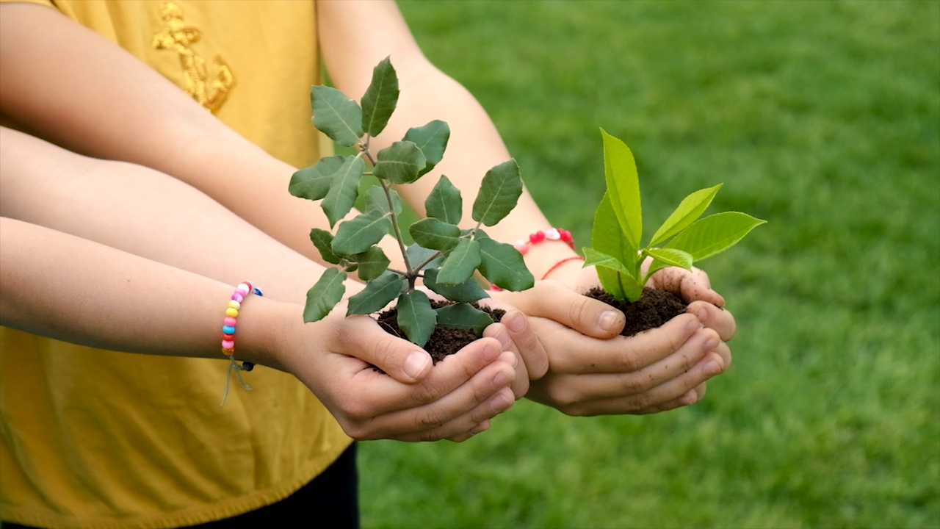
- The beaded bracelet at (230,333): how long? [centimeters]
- It measures roughly 7.3 cm.
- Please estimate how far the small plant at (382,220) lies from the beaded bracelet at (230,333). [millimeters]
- Around 123 mm.
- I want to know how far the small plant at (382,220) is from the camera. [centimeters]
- I'd say 89.4 cm.
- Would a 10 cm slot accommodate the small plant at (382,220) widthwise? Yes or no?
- no
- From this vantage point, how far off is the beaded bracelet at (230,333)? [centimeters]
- The beaded bracelet at (230,333) sits about 93.4 cm away.
